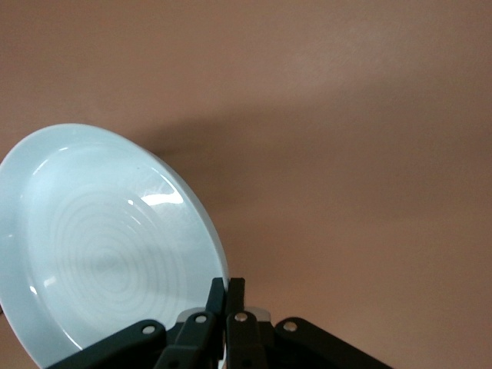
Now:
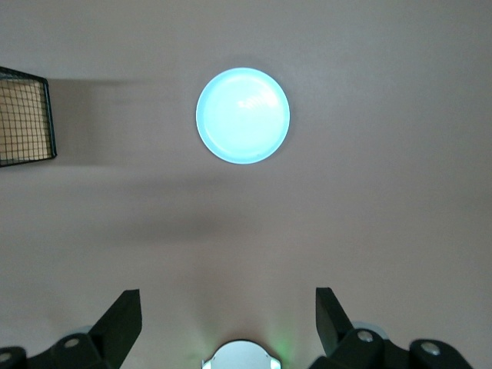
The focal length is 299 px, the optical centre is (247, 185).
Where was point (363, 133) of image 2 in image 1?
[478, 184]
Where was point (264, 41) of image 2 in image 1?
[320, 77]
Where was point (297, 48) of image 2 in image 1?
[370, 79]
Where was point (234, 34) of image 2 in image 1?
[275, 75]
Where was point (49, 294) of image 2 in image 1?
out of view
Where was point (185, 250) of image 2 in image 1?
hidden
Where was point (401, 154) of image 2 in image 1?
out of view
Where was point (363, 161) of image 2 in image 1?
[478, 221]
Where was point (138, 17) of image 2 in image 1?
[145, 74]
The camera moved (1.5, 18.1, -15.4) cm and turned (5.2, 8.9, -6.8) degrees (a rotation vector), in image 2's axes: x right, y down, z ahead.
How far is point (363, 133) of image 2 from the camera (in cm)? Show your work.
Same point in image 1: (478, 184)
Lens distortion: small
With the camera's turn undone = (478, 184) rotated by (-5.2, -8.9, 6.8) degrees = (410, 232)
Parallax in y = 232 - 133 = 99 px
Pixels from centre = 232 - 185 = 47 px
Depth = (focal length * move down - pixels from centre * move ahead) / parallax = (299 * 18.1 - 47 * (-15.4)) / 99 = (5411.9 - (-723.8)) / 99 = 6135.7 / 99 = 62.0 cm
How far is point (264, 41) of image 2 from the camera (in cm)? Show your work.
Same point in image 1: (320, 77)
Lens distortion: small
With the camera's turn undone = (320, 77) rotated by (-5.2, -8.9, 6.8) degrees = (281, 115)
Parallax in y = 115 - 41 = 74 px
Pixels from centre = 115 - 185 = -70 px
Depth = (focal length * move down - pixels from centre * move ahead) / parallax = (299 * 18.1 - (-70) * (-15.4)) / 74 = (5411.9 - 1078) / 74 = 4333.9 / 74 = 58.6 cm
